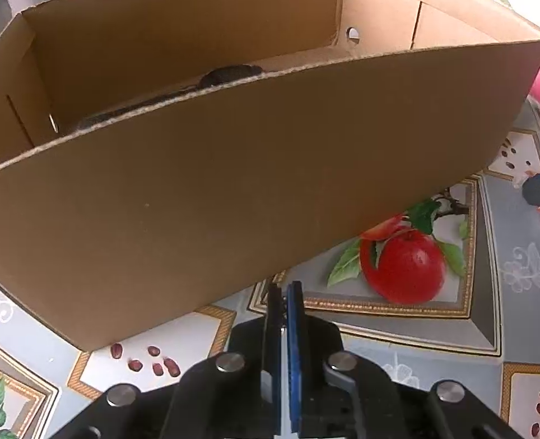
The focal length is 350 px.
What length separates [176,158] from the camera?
0.275 feet

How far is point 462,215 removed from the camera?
0.621 feet

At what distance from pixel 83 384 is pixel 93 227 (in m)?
0.10

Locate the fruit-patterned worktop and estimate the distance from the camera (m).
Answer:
(491, 340), 0.140 m

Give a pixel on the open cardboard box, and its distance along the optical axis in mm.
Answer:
[222, 194], 103 mm

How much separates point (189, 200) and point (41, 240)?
4.5 centimetres

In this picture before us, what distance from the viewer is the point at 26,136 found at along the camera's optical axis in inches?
6.24

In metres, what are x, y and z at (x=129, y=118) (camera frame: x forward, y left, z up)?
(0.068, 0.031, 0.022)

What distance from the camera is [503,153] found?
224mm

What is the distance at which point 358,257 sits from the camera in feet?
0.57

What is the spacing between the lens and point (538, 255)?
16.9cm

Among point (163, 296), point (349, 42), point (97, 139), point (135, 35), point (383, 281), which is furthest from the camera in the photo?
point (349, 42)

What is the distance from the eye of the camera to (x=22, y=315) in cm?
15.0

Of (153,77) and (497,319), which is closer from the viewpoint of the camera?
(497,319)

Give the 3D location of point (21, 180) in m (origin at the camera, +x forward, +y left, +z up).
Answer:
(0.065, 0.058, 0.009)

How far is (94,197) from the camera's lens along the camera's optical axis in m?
0.08

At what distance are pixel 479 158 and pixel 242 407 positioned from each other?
206 mm

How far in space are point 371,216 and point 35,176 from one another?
0.489 feet
